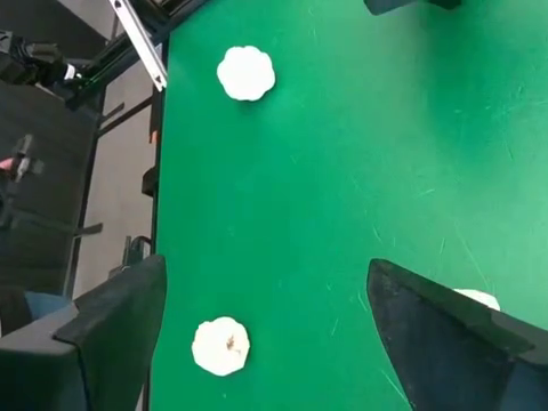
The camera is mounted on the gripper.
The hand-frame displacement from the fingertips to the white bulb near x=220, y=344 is 2.2 cm left, 14.9 cm down and 14.3 cm forward.
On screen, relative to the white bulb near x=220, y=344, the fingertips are higher.
